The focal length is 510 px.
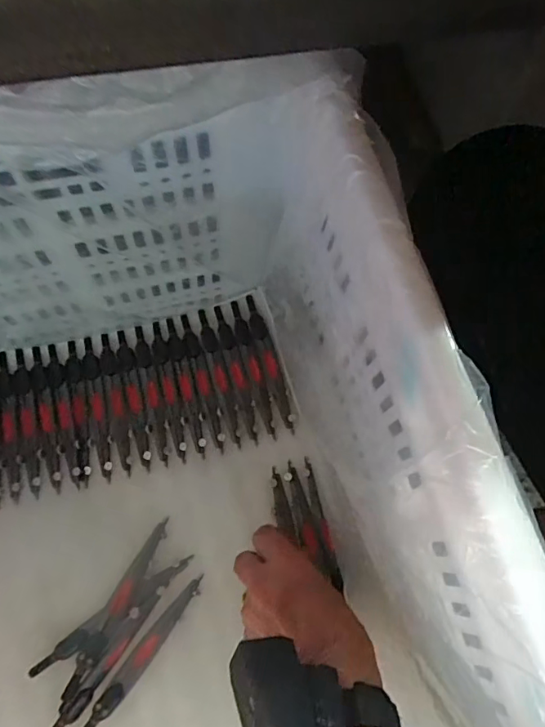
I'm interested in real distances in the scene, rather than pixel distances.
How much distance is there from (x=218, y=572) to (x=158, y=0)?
0.36 metres

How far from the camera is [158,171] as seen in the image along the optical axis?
0.30 metres

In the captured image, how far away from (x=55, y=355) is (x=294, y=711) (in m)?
0.33

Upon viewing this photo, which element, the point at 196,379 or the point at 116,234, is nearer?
the point at 116,234

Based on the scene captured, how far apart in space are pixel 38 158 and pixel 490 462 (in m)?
0.26

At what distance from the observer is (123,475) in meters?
0.42

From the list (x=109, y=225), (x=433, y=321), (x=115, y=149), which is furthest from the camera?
(x=109, y=225)

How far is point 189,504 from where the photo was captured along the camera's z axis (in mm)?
411

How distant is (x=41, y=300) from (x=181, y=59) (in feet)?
0.94

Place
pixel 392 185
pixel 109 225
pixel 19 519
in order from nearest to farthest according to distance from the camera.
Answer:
pixel 392 185 → pixel 109 225 → pixel 19 519

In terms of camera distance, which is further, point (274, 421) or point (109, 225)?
point (274, 421)

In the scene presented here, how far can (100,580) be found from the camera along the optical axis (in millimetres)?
386

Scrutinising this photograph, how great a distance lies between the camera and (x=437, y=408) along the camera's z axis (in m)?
0.20

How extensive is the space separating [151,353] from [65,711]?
27.1 centimetres

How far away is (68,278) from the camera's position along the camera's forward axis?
1.231ft

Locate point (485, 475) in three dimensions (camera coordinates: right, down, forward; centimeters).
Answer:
(7.7, 4.1, 18.4)

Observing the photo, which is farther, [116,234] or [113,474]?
[113,474]

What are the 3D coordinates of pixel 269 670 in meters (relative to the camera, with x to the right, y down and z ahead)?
(-0.002, 0.157, 0.259)

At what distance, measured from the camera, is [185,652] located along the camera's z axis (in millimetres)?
376

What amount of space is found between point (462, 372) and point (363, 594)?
0.666ft

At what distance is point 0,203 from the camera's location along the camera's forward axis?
292 mm

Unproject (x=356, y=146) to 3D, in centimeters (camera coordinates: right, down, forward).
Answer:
(3.9, -10.0, 23.4)

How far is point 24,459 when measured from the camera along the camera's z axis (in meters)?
0.41
